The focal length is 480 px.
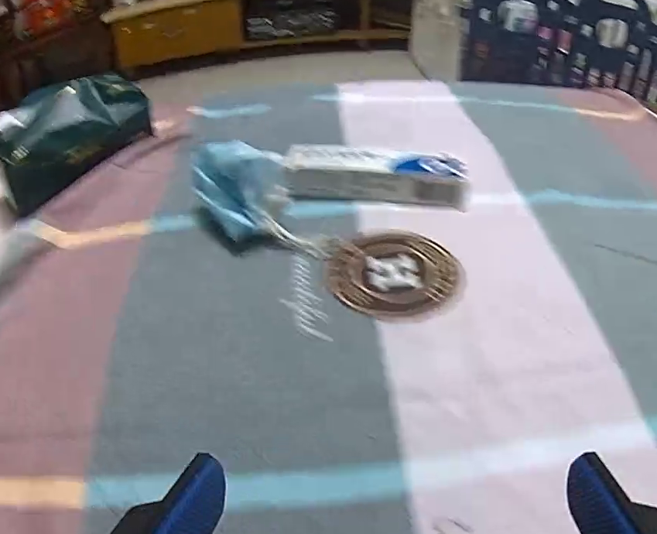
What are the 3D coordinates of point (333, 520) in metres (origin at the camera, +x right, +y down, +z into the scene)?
(0.000, 0.104, 0.178)

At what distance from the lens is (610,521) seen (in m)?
0.074

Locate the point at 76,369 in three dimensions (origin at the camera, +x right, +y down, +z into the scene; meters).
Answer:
(-0.150, 0.054, 0.247)

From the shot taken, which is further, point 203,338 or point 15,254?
point 15,254

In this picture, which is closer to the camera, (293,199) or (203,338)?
(203,338)

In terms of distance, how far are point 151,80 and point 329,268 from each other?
227.1 centimetres

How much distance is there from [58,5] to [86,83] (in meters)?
2.065

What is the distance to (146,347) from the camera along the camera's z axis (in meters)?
0.256

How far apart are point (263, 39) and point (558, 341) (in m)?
2.262

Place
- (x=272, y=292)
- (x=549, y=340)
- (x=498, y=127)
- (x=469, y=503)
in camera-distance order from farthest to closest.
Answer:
1. (x=498, y=127)
2. (x=272, y=292)
3. (x=549, y=340)
4. (x=469, y=503)

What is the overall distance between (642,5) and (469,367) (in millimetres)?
1774

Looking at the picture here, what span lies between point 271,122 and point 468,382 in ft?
1.120

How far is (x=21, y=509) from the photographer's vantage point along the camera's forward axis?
0.180 metres

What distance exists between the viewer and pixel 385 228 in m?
0.326

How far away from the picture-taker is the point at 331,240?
1.043ft

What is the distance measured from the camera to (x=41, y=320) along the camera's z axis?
278mm

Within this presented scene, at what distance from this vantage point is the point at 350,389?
228 millimetres

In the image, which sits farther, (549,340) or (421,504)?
(549,340)

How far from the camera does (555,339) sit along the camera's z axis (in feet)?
0.799

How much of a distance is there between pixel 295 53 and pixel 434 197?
2185 mm

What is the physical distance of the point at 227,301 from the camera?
28.0 cm

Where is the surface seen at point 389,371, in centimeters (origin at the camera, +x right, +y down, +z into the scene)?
(3.1, 5.3, 23.5)

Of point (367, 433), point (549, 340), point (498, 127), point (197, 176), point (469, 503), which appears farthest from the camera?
point (498, 127)
